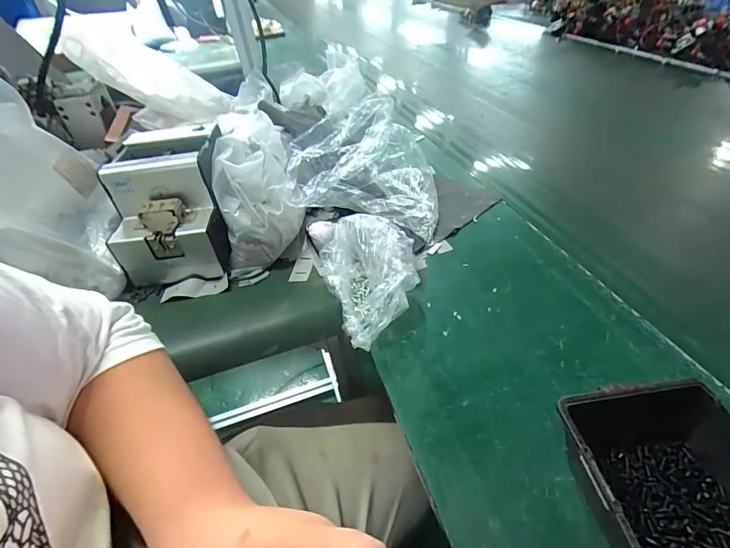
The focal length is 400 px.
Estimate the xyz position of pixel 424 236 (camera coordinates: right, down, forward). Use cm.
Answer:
(8.4, -5.4, 56.5)

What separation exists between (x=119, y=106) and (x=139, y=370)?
591 millimetres

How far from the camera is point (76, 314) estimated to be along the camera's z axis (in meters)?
0.303

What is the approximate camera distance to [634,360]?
0.388 m

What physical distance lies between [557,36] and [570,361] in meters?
1.538

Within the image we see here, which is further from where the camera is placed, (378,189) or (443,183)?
(443,183)

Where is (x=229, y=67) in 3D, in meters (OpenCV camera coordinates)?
(-0.598, -0.906, 1.751)

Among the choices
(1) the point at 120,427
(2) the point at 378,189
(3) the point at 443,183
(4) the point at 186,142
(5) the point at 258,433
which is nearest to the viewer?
(1) the point at 120,427

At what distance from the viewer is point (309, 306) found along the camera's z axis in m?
0.489

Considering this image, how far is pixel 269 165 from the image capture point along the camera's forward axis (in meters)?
0.534

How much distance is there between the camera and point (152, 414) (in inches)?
11.61

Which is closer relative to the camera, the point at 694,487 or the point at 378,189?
the point at 694,487

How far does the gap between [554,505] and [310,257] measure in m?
0.385

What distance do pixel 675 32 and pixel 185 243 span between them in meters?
1.464

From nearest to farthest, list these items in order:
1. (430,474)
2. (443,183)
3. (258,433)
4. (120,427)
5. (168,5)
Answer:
(120,427) < (430,474) < (258,433) < (443,183) < (168,5)

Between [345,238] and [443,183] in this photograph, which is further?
[443,183]

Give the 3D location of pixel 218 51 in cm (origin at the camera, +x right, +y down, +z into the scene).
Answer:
(-70.1, -106.4, 190.2)

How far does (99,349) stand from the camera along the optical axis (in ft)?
1.024

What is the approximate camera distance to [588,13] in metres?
1.374

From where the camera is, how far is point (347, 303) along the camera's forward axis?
1.540 ft

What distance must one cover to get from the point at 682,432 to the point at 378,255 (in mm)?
337

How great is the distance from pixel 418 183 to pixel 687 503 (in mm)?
510

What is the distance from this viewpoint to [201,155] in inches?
19.66
